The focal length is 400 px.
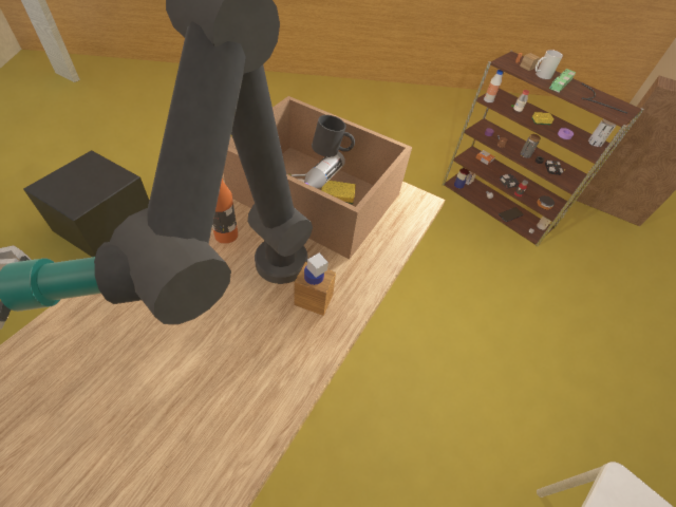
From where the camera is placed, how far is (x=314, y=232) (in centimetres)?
102.6

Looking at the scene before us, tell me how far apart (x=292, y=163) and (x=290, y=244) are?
45.7cm

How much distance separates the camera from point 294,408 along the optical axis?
30.64 inches

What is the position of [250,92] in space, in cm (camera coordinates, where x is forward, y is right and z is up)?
(56.4, -12.3, 22.8)

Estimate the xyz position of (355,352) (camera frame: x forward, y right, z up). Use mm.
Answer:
(1833, 80, -454)

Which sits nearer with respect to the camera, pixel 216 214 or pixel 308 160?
pixel 216 214

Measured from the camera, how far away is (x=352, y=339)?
881 millimetres

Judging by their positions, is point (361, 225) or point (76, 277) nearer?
point (76, 277)

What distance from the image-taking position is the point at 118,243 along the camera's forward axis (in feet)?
1.490

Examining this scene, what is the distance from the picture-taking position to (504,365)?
6.082ft

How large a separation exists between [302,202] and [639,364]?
1921 millimetres

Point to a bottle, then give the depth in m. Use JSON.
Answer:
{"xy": [324, 170], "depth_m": 1.066}

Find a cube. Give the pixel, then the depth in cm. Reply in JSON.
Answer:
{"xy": [317, 264], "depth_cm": 81.8}

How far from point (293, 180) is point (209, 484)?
24.97 inches

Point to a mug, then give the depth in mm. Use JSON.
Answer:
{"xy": [330, 138], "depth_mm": 1046}

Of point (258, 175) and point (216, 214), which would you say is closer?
point (258, 175)

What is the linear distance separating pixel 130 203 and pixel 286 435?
170.2 cm

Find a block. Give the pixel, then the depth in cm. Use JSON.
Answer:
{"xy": [314, 294], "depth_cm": 85.7}

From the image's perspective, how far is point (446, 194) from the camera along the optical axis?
257.3cm

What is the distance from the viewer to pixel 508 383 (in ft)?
5.906

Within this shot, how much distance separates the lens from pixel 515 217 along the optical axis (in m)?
2.469
